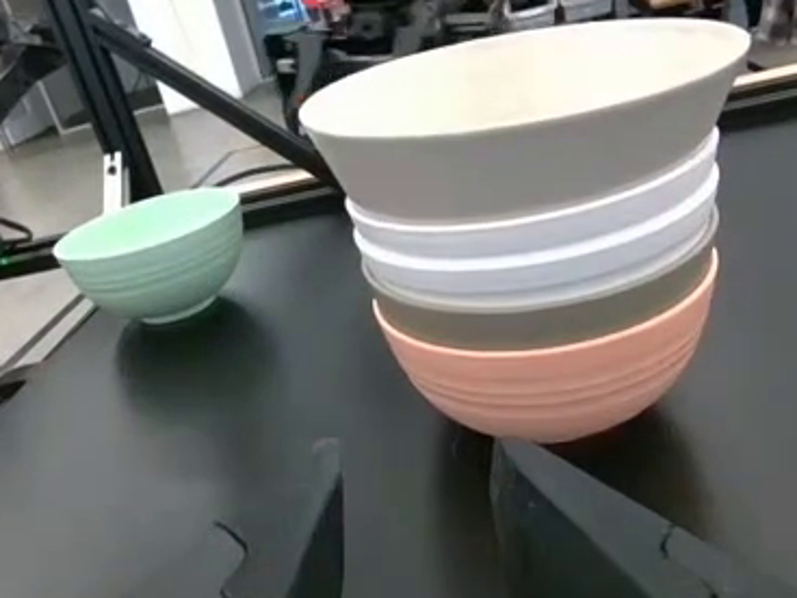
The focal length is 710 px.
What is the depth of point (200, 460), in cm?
39.1
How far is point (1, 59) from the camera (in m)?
0.787
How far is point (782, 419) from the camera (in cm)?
30.2
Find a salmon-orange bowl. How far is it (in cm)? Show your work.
Pixel: (546, 395)
Edge pixels: (412, 383), (701, 336)
Span in pixels = sqrt((701 - 412)^2 + (383 - 336)^2) = 293 px
Real span ≈ 11.5 cm
Depth = focal length * real span / span in pixels = 710 * 11.5 / 293 = 27.9 cm
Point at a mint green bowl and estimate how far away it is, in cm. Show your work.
Pixel: (152, 256)
Edge pixels: (79, 287), (241, 233)
Span in pixels = sqrt((241 - 79)^2 + (287 - 233)^2) = 171 px
Real span ≈ 12.7 cm
Depth = focal length * real span / span in pixels = 710 * 12.7 / 171 = 52.7 cm
